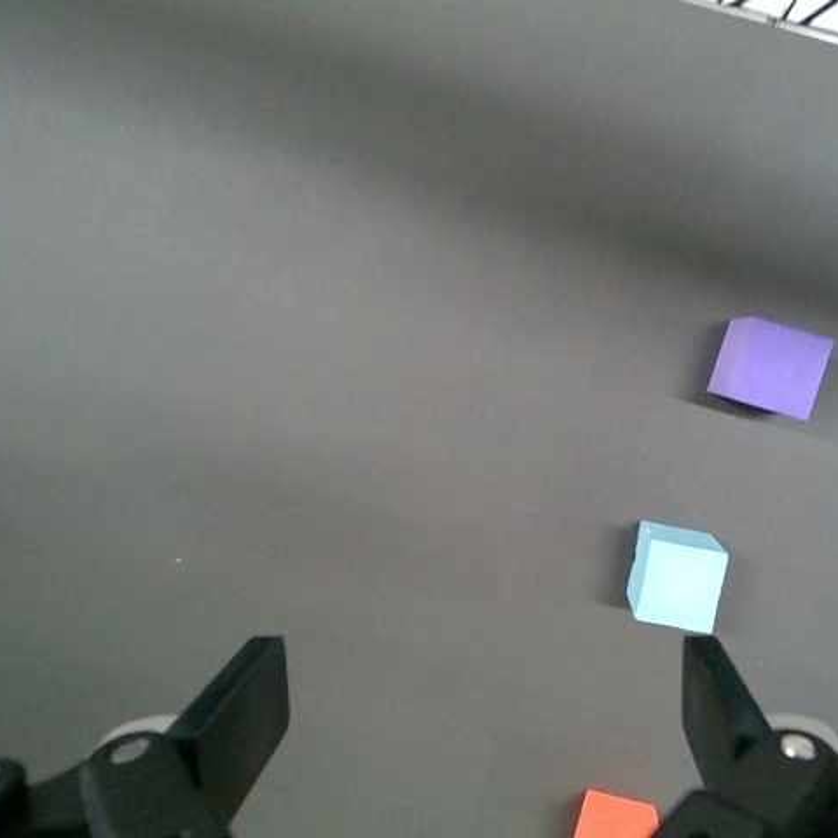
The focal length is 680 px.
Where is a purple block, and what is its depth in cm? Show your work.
Pixel: (769, 367)
Edge pixels: (757, 406), (783, 326)
Apparent span = √((783 - 757)² + (406 - 326)²) = 84 px
Real span ≈ 5.9 cm
Distance from the camera = focal length × real span / apparent span = 680 × 5.9 / 84 = 47.8 cm
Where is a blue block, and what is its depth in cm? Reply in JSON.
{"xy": [676, 580], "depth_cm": 49.8}
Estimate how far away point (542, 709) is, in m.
0.572
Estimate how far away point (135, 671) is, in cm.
58.8
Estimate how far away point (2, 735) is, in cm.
59.9
